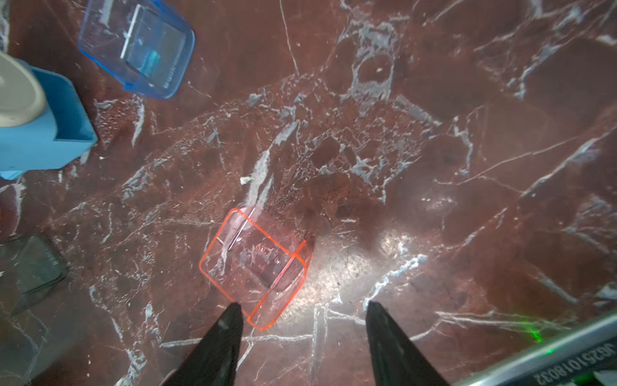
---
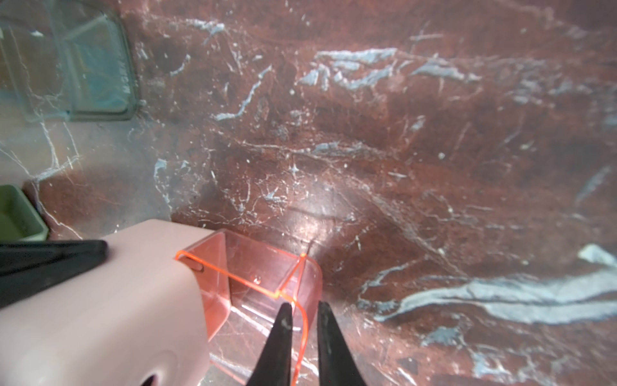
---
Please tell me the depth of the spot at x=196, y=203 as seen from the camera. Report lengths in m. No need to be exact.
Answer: 0.13
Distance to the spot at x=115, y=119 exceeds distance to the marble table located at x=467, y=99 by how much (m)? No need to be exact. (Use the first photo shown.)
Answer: 0.05
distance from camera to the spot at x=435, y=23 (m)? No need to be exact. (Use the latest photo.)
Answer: 0.07
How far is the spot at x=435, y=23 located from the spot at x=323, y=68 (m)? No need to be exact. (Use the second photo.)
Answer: 0.04
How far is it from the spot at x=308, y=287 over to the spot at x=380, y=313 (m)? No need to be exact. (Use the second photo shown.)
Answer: 0.04
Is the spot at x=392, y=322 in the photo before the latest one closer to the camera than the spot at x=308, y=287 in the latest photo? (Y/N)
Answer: Y
